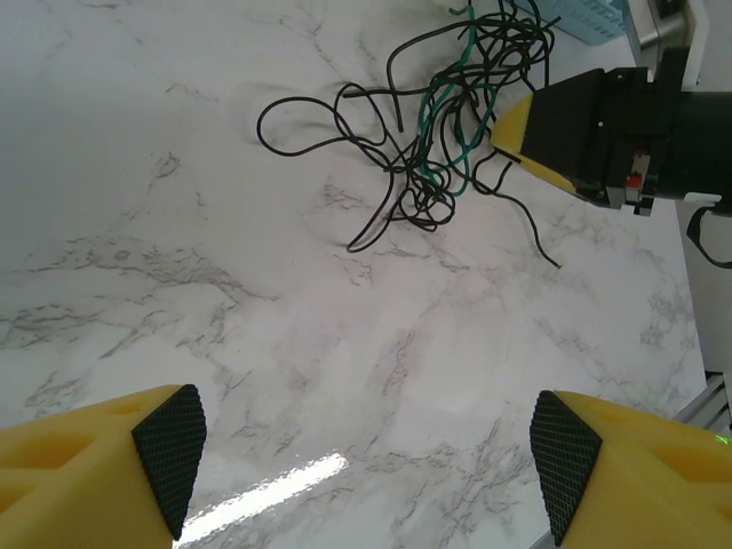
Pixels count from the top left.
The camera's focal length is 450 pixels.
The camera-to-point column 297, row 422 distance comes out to 22 centimeters.
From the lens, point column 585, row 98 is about 24 centimeters away.
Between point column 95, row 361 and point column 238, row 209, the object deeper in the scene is point column 238, row 209.
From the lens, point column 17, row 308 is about 16 centimeters away.
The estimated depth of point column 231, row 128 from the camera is 22 centimeters.
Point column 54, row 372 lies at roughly 16 centimeters from the camera.
